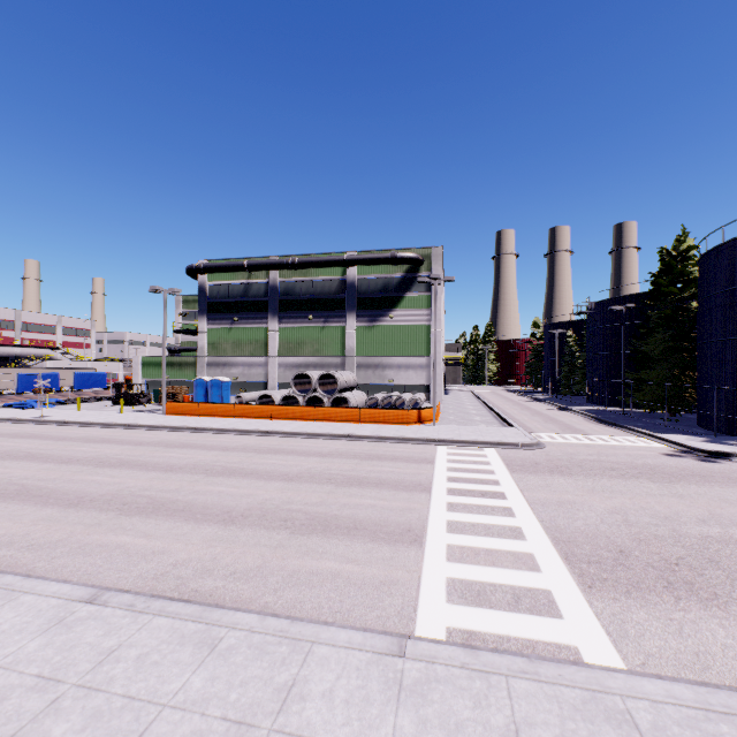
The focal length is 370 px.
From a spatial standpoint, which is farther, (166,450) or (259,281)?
(259,281)

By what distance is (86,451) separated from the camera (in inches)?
682

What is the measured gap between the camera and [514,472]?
14.5 metres

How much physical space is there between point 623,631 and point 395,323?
98.0ft

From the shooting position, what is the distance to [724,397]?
23.4 meters

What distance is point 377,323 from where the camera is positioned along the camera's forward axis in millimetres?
34719

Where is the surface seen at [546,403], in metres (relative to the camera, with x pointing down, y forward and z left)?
(4.29, 45.00, -21.73)

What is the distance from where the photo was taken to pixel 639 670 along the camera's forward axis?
16.3 ft

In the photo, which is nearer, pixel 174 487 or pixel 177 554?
pixel 177 554

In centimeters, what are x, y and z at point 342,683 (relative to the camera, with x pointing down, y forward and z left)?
(375, 439, 31)

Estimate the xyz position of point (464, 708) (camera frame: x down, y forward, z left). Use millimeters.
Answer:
(3766, 4078, -1064)

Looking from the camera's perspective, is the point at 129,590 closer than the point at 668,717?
No

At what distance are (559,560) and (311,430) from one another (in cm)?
1655

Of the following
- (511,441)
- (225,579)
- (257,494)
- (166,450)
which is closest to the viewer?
(225,579)

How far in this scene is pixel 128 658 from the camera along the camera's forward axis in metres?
4.74

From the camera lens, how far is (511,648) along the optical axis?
532cm

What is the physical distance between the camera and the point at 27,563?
7477mm

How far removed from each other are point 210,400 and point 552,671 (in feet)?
118

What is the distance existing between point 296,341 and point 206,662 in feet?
107

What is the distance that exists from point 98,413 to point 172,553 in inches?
1076

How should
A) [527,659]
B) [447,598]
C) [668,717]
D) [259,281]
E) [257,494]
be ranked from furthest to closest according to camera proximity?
1. [259,281]
2. [257,494]
3. [447,598]
4. [527,659]
5. [668,717]

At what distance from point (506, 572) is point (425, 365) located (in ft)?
88.2

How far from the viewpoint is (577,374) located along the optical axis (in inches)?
2245
